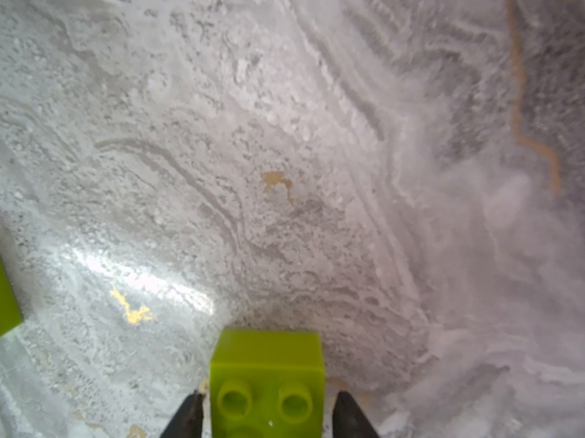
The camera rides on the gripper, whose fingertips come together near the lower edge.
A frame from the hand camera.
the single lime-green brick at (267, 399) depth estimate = 8.7 cm
